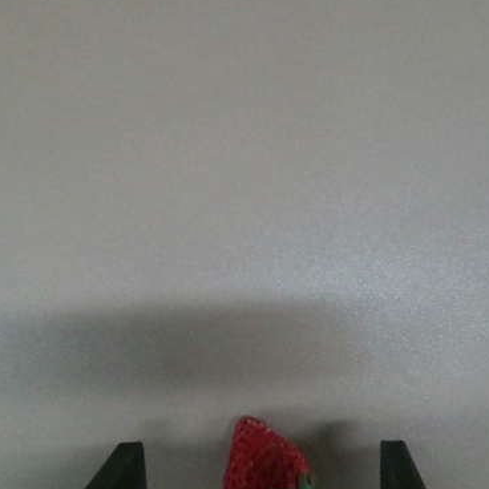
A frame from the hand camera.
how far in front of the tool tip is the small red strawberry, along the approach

0.2 inches.

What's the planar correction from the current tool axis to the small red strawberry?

0.1 inches right, 0.4 inches down.

